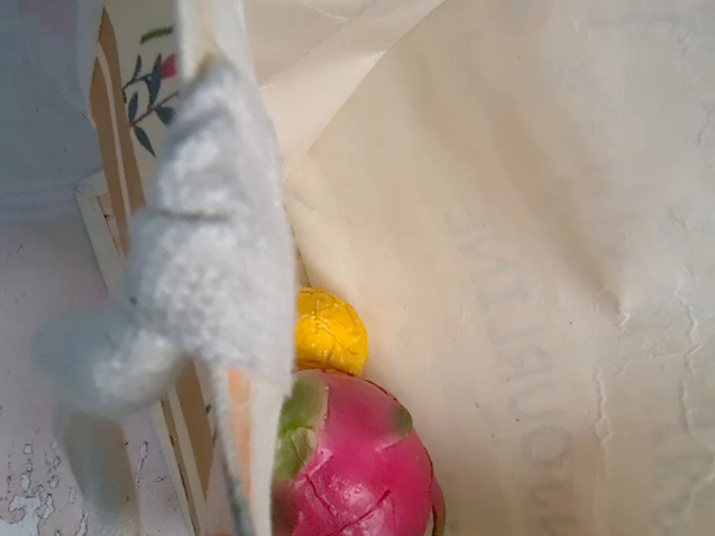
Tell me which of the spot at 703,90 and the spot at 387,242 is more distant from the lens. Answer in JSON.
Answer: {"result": "spot at 387,242"}
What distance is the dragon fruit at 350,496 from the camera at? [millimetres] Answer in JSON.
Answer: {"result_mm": 225}
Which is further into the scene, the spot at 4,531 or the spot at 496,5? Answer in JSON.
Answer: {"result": "spot at 4,531"}
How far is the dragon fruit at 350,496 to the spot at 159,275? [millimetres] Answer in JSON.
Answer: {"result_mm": 176}
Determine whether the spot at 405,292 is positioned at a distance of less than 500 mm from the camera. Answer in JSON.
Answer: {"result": true}
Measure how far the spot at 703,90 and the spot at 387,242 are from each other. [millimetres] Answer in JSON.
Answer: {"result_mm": 137}
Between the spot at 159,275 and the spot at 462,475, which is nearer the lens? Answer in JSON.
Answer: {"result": "spot at 159,275"}
